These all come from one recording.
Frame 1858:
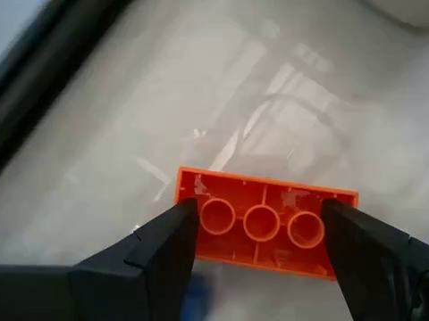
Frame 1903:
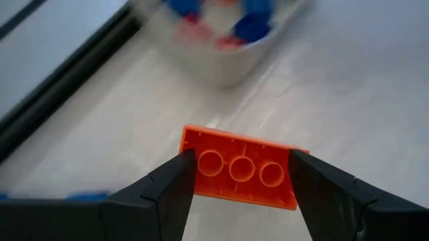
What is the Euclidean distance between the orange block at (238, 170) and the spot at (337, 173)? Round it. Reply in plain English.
My estimate is 4 cm.
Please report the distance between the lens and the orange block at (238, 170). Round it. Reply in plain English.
Estimated at 11 cm.
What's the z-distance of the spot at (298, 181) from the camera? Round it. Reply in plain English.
Its depth is about 9 cm.
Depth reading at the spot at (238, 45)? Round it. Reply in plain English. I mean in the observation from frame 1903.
That's 20 cm.
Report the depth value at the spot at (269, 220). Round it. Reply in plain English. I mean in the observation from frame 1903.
Around 19 cm.
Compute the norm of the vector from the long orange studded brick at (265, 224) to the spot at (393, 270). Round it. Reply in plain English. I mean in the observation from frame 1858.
5 cm or so.
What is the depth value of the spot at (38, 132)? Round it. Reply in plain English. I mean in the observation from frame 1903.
The depth is 21 cm.
